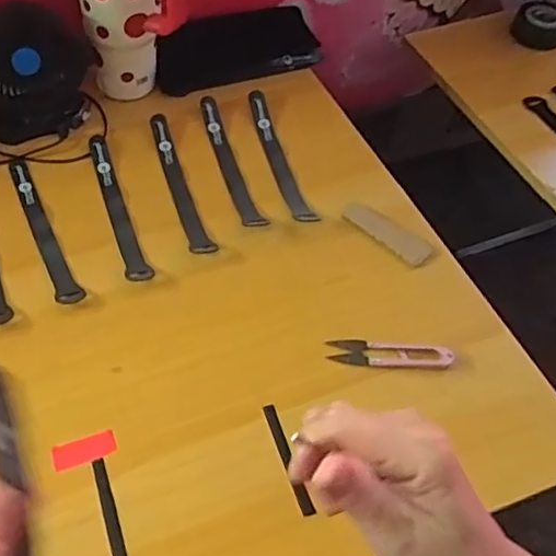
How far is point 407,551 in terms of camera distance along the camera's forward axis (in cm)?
30.0

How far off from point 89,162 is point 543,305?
0.902 m

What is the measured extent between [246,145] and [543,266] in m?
0.689

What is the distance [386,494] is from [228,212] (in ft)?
1.209

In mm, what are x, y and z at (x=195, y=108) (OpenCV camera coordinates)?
(-95, -193, 685)

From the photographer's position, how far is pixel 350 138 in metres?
0.685

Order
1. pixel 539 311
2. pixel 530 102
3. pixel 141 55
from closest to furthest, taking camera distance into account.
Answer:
pixel 141 55 → pixel 530 102 → pixel 539 311

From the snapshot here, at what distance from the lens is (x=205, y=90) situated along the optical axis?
0.701m

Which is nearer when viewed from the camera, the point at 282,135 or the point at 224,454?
the point at 224,454

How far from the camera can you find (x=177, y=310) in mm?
548

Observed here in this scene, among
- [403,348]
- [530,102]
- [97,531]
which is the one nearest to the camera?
[97,531]

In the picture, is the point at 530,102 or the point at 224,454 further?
the point at 530,102

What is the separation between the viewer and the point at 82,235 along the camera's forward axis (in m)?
0.581

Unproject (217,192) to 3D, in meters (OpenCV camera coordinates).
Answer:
(-0.064, -0.089, 0.630)

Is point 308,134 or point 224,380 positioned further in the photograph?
point 308,134

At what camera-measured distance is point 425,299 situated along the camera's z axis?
0.589m

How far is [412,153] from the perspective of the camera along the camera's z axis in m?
1.235

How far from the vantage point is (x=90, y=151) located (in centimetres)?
63.4

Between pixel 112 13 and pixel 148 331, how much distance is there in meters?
0.320

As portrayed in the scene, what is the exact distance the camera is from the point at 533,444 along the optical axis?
0.549m

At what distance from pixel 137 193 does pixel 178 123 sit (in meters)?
0.109

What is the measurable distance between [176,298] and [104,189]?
0.153 metres

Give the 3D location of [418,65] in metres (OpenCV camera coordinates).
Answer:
(0.186, -0.292, 0.860)
